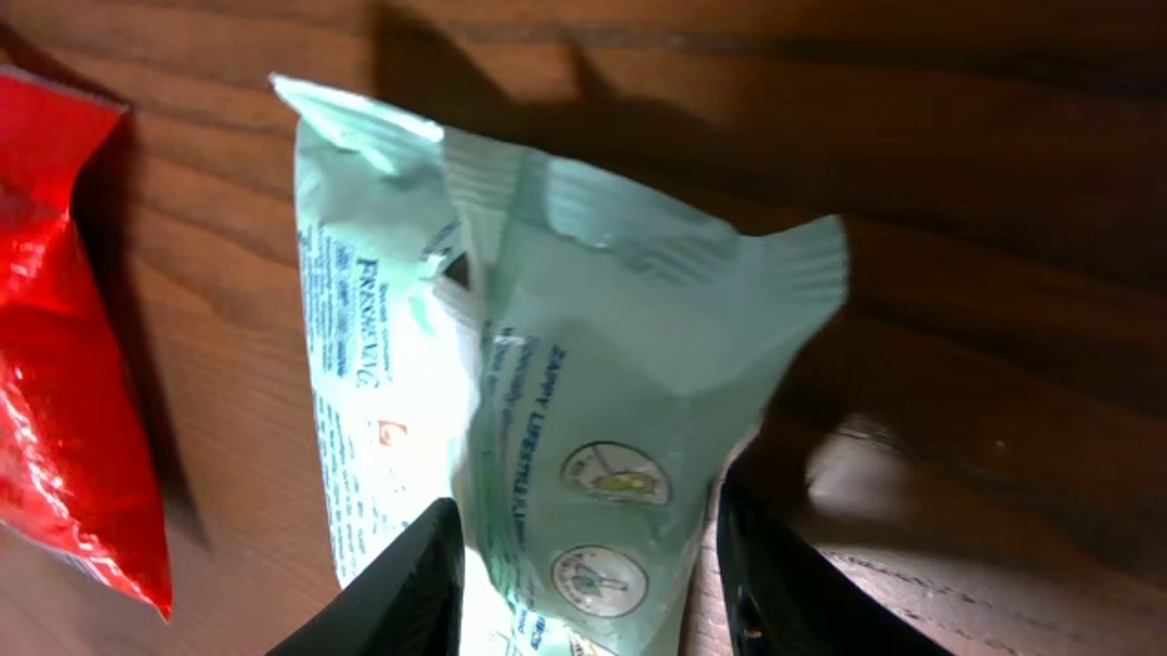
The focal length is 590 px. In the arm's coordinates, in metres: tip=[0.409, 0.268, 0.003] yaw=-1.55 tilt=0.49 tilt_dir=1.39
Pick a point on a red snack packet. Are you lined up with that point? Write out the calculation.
Red snack packet: pixel (79, 485)
Where the gripper would land: (576, 542)
Error right in the picture ≈ -0.149 m
Error up in the picture ≈ -0.031 m, ignoring height (the point only appears above the landing spot because of the viewpoint)
Picture right, in the arm's axes = (cos(yaw), sin(yaw)) = (cos(-1.55), sin(-1.55)) = (0.021, -1.000)
Picture up, in the arm's axes = (-sin(yaw), cos(yaw)) = (1.000, 0.021)
Move = error right × picture right + error up × picture up = -0.149 × (0.021, -1.000) + (-0.031) × (1.000, 0.021) = (-0.034, 0.148) m
New position = tip + move = (0.409, 0.268) + (-0.034, 0.148) = (0.375, 0.416) m
Distance to move = √((-0.034)² + 0.148²) = 0.152 m
Lined up (within 0.02 m)? 0.152 ≥ 0.02, so no
